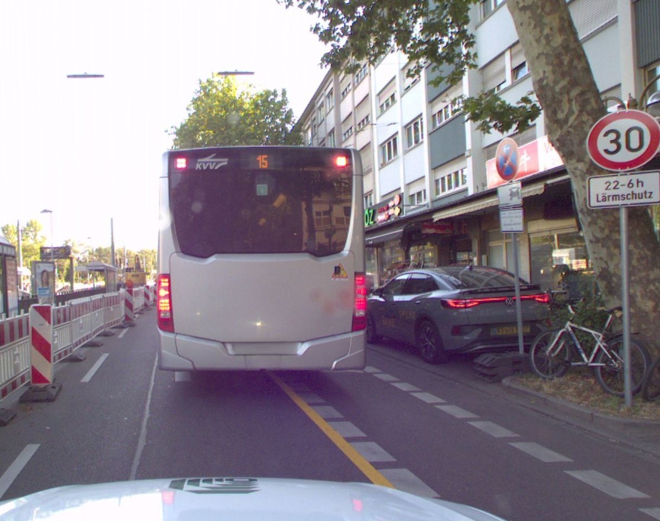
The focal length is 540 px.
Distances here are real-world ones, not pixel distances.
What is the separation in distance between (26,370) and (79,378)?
1.09 metres

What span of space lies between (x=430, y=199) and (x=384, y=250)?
7176 mm

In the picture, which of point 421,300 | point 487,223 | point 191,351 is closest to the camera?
point 191,351

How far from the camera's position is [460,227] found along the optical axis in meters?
22.6

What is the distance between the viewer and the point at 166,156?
6242 mm

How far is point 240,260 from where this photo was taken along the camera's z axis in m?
6.28

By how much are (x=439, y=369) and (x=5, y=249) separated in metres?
12.3

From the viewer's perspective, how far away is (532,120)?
7.64 m

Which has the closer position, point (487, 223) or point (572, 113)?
point (572, 113)

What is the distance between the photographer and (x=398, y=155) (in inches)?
1144

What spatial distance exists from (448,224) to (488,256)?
1908 millimetres

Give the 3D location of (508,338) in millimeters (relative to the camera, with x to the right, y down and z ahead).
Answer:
(2561, 1166, 8982)

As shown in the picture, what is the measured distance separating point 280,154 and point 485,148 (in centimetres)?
1580

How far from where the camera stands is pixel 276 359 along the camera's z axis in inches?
249

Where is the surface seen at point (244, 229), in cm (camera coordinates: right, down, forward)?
(-103, -37, 631)

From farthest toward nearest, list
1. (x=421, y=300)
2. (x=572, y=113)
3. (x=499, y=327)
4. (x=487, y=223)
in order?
(x=487, y=223) > (x=421, y=300) > (x=499, y=327) > (x=572, y=113)

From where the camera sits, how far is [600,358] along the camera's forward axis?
22.8ft

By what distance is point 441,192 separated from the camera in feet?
78.4

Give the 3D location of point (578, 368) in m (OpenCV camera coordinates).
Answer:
(2.93, 1.33, 7.53)

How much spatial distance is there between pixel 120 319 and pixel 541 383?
12.7 m

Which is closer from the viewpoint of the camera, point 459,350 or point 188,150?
point 188,150

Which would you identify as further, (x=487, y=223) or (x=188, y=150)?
(x=487, y=223)

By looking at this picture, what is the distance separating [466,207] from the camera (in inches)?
687
